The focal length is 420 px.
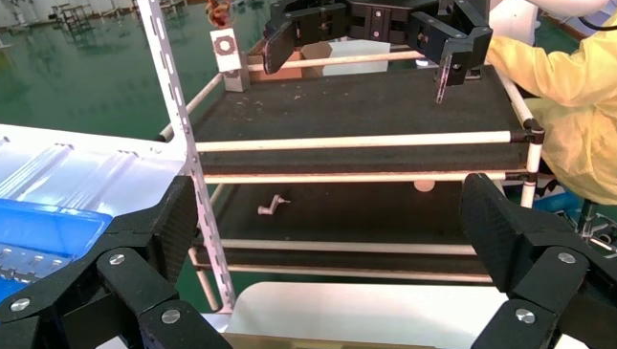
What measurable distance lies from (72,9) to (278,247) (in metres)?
5.511

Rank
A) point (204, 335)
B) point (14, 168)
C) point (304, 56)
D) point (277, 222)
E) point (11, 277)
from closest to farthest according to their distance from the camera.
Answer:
point (204, 335), point (11, 277), point (14, 168), point (277, 222), point (304, 56)

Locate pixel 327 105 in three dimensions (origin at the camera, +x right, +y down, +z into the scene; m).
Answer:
(0.068, -0.246, 1.484)

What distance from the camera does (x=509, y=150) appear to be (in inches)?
43.72

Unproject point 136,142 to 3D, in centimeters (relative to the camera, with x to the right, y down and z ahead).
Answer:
(-28.6, -5.3, 68.5)

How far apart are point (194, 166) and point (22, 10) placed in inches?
248.26

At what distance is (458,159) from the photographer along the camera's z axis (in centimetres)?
112.7

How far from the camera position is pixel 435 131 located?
1195 mm

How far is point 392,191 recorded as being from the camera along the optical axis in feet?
5.256

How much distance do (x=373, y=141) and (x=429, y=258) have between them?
42.4 centimetres

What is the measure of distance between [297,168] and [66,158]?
641mm

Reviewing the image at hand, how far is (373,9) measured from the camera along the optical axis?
302 millimetres

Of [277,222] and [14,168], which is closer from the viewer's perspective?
[14,168]

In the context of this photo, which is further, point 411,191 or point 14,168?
point 411,191

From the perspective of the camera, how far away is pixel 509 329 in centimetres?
8.2

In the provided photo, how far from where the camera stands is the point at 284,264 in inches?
53.41

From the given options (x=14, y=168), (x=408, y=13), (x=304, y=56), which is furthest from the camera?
(x=304, y=56)

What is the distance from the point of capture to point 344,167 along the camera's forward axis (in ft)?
3.839

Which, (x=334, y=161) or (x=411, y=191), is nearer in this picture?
(x=334, y=161)

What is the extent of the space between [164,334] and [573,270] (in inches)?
3.69

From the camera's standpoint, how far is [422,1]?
30.0cm

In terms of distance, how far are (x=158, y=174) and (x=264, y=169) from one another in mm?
594

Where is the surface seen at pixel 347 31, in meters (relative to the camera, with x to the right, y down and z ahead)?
(0.031, -0.112, 0.323)
